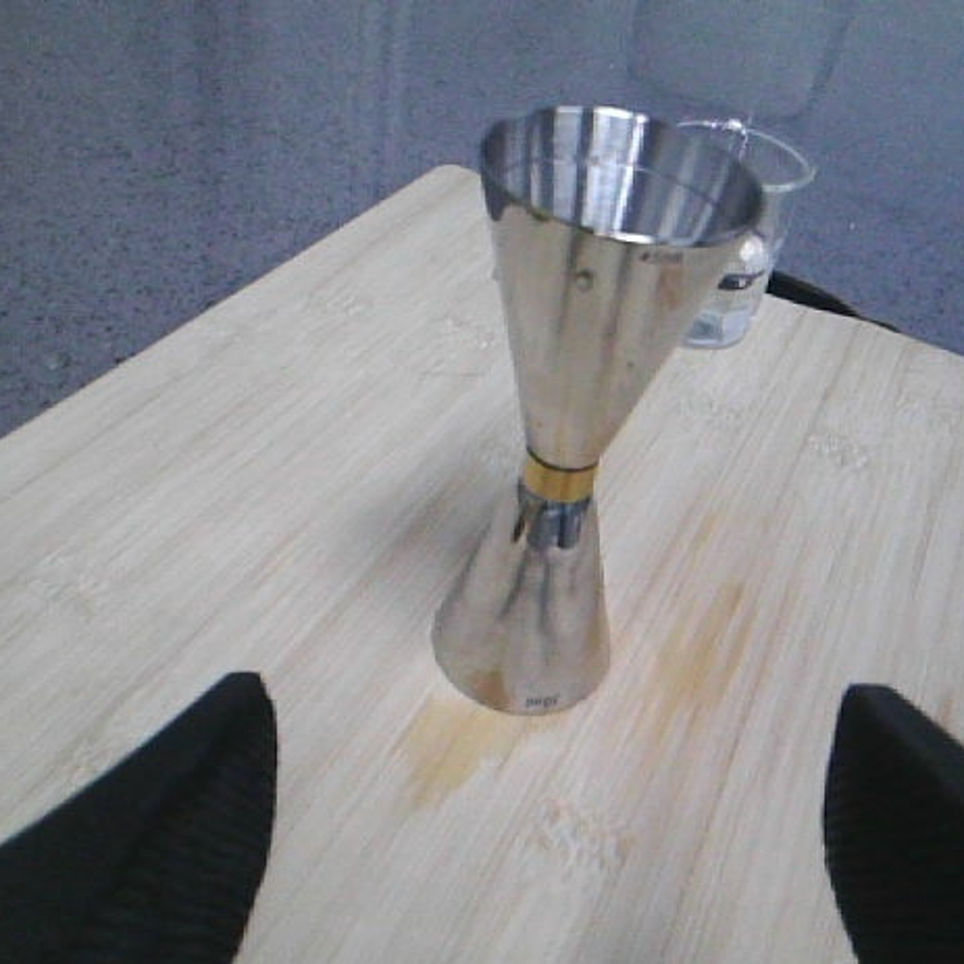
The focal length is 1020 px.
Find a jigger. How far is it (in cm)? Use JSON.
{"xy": [623, 213], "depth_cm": 18.5}
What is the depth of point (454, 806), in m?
0.200
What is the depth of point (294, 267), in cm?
34.0
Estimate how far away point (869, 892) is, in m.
0.104
